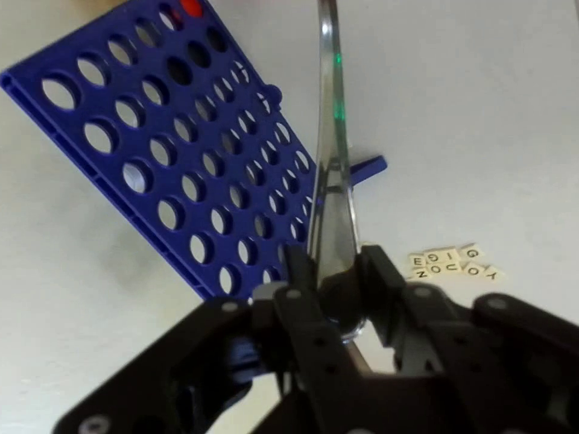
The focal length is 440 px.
<question>Between the surface at 192,191 and the surface at 308,377, which is further from where the shot was taken? Return JSON.</question>
<answer>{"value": "surface at 192,191"}</answer>
<question>Checking: how far is the surface at 321,367 from my camera right now in mm? Return JSON.</question>
<answer>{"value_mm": 90}</answer>
<question>how far away is the surface at 258,372 from the camera in this shot
Measure in mm. Return JSON.</question>
<answer>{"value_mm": 122}</answer>
<question>Find the depth of the surface at 188,260. Measure in mm. Return JSON.</question>
<answer>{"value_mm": 291}</answer>
<question>Roughly how far is the surface at 331,340 from the surface at 321,367 in the actual scene in mm? Return JSON.</question>
<answer>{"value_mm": 10}</answer>
<question>Camera-to-surface at 417,195 range in mm? Return JSON.</question>
<answer>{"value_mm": 501}</answer>
<question>What's the straight distance from the surface at 417,195 over to the surface at 192,191 in mm? Return JSON.</question>
<answer>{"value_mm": 275}</answer>
